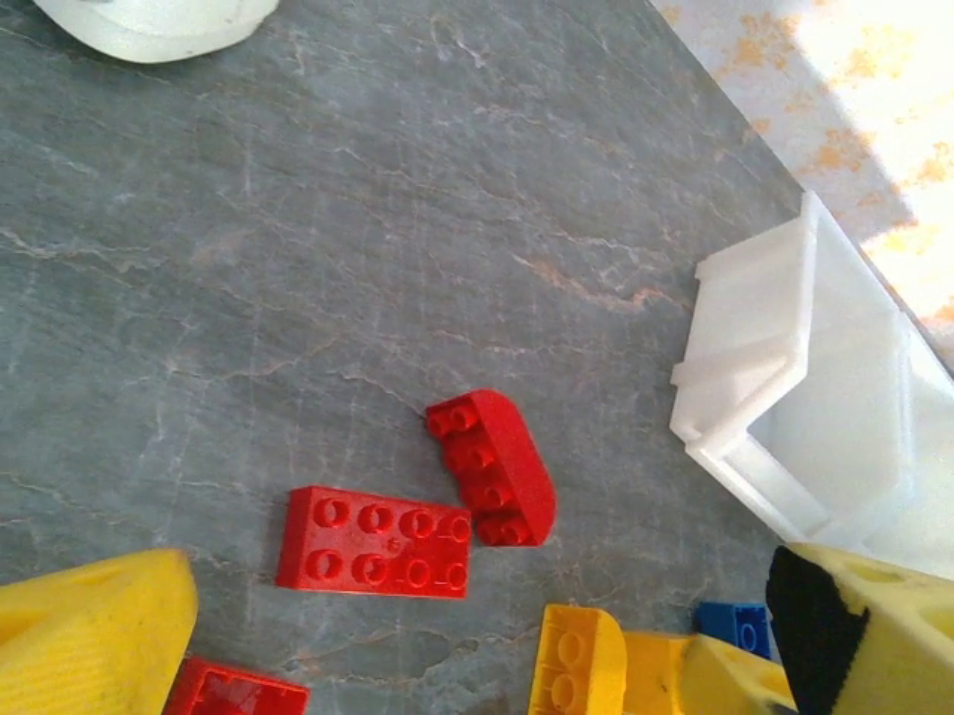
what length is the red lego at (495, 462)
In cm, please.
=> 6.1 cm
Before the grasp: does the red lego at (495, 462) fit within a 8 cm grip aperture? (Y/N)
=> Y
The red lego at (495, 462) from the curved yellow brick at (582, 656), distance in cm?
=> 8.4 cm
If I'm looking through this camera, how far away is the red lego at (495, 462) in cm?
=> 22.0 cm
